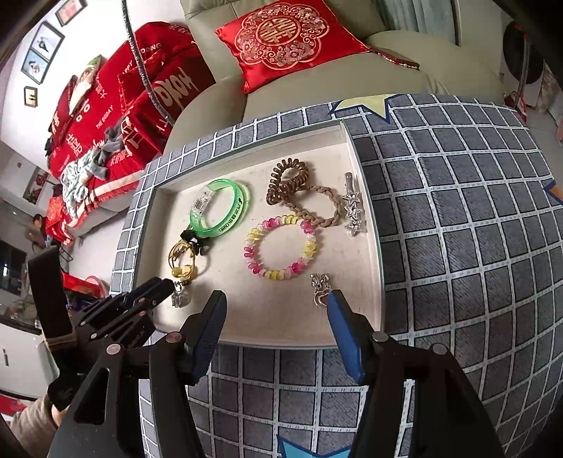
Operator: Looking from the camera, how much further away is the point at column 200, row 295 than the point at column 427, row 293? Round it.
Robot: It's 9 centimeters farther away.
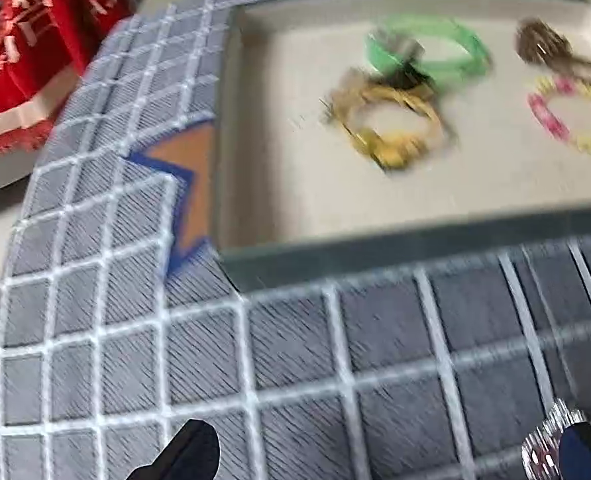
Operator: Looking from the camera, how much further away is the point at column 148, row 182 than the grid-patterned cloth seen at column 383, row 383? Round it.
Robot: It's 8 centimeters farther away.
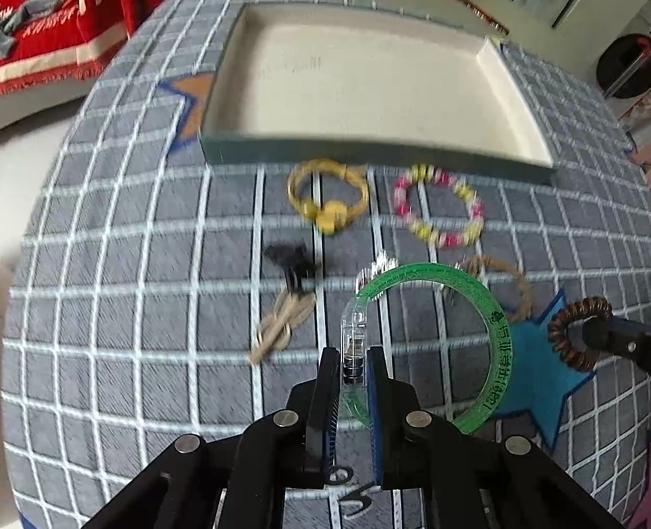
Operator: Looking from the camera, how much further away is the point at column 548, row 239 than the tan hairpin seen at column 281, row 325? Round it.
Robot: It's 4 centimeters farther away.
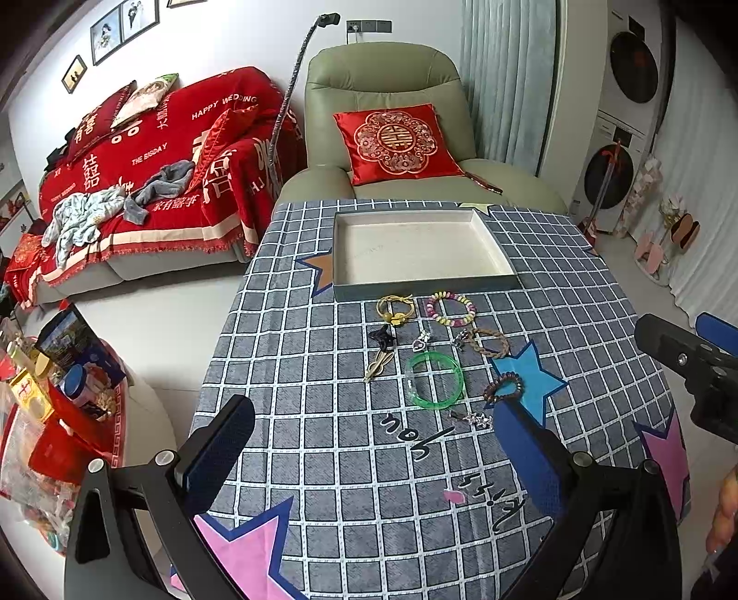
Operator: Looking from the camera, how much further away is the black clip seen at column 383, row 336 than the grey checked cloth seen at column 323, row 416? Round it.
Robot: It's 6 centimeters farther away.
